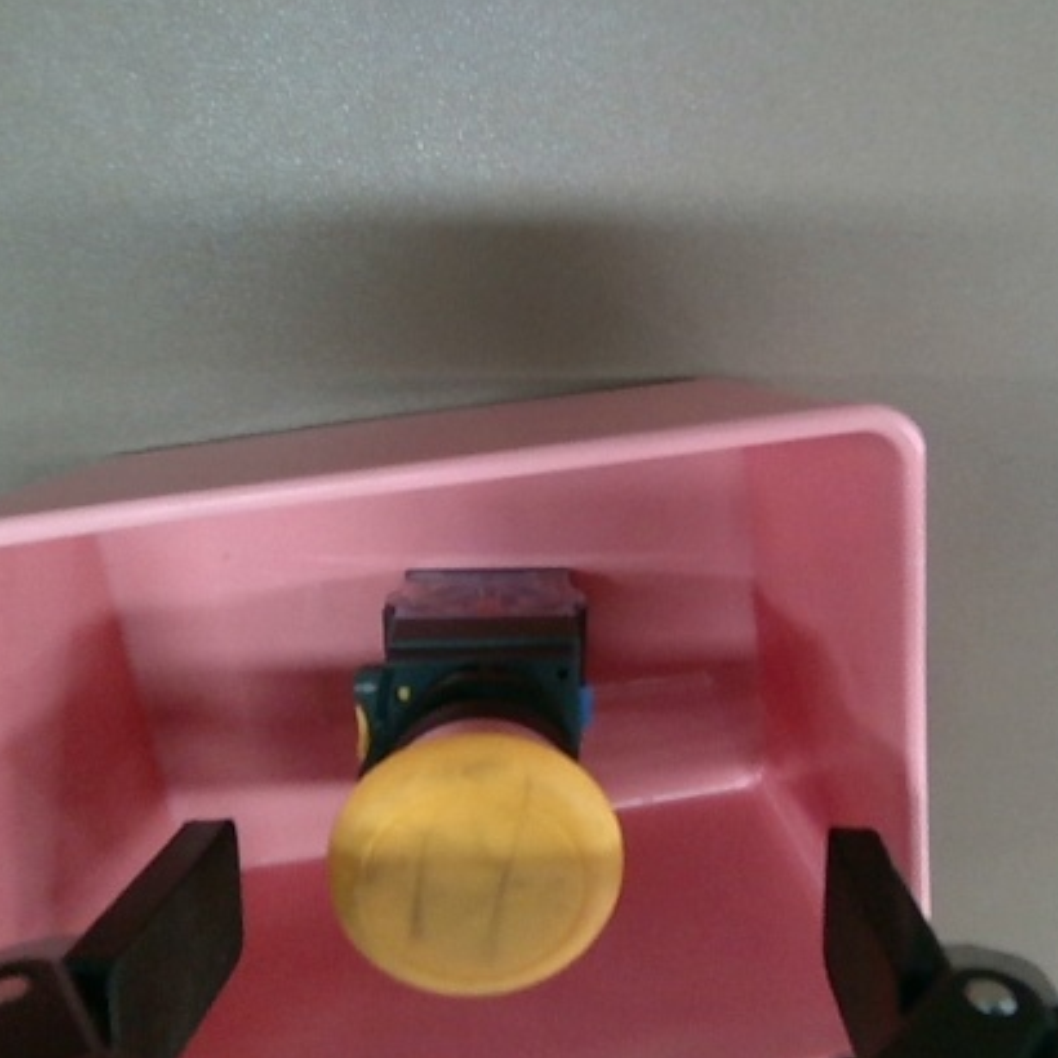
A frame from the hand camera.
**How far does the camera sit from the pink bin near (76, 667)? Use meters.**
0.176 m

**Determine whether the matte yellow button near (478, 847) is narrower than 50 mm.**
Yes

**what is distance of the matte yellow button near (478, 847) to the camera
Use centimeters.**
12.6 cm

